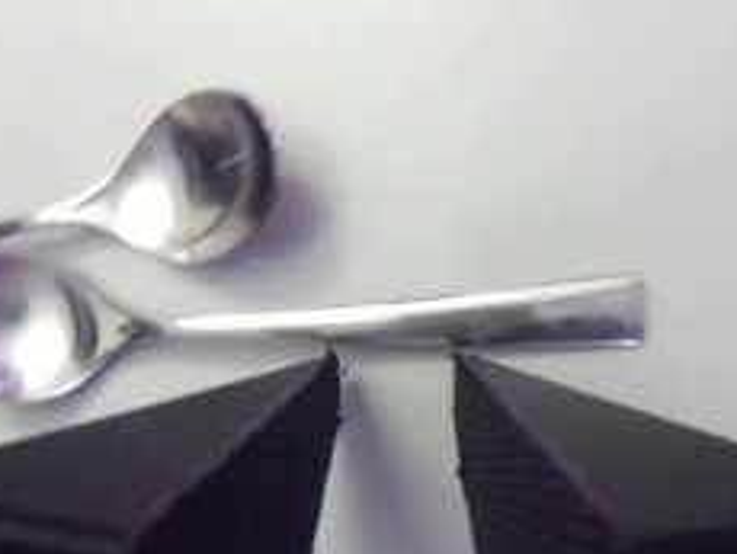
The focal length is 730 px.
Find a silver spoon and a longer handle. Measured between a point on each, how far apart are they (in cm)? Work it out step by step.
Silver spoon: at (24, 331), depth ≈ 11.7 cm
Longer handle: at (584, 309), depth ≈ 11.0 cm
Difference across the image ≈ 9.7 cm
Depth difference = 11.7 - 11.0 = 0.7 cm
Total distance = √(difference across the image² + depth difference²) = √(9.7² + 0.7²) = 9.7 cm
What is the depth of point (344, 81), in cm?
12.0
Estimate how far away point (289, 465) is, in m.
0.077
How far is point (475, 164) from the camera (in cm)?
11.5
